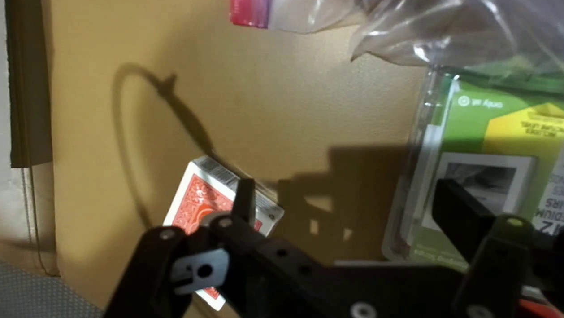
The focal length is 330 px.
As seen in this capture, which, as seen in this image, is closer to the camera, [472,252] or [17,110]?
[472,252]

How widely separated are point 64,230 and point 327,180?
1.119ft

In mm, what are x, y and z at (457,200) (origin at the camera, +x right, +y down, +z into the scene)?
(74, 17, 139)

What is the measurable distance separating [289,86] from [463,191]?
11.0cm

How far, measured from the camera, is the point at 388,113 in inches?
7.14

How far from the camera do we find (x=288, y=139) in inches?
8.19

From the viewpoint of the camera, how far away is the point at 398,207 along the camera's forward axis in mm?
192

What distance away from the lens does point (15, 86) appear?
0.320 m

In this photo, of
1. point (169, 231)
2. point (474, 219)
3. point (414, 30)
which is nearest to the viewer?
point (169, 231)

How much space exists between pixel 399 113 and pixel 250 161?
100 millimetres

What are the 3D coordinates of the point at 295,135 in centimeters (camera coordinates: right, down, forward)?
(0.8, -1.5, 20.6)

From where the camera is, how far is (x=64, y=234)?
0.387 metres

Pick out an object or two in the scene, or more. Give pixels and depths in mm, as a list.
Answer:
- red card box (200, 201): 215 mm
- green packet (511, 92): 150 mm

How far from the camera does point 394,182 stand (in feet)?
0.623

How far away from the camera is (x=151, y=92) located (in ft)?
0.811

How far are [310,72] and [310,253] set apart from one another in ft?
0.392

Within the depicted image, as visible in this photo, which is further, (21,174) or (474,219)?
(21,174)

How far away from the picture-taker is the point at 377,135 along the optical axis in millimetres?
187
